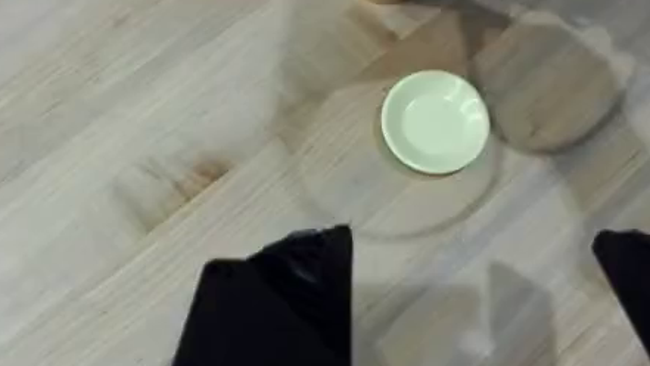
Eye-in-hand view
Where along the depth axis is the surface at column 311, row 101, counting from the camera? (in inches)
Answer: Roughly 16.0 in
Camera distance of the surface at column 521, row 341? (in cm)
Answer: Roughly 36.0 cm
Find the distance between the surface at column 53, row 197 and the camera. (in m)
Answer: Roughly 0.388 m
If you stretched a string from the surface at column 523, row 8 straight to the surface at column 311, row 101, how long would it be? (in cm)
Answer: Roughly 18.7 cm
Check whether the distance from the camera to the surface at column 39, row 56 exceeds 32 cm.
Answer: Yes
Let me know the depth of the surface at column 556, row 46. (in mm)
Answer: Roughly 418 mm
